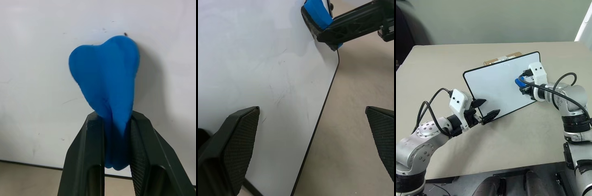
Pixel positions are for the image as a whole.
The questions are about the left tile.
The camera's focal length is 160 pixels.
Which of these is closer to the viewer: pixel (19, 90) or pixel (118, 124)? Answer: pixel (118, 124)
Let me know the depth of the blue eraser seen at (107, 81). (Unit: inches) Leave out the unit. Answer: 3.2
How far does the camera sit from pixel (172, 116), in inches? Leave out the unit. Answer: 4.2
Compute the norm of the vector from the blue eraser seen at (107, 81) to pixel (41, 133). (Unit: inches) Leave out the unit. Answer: 3.3
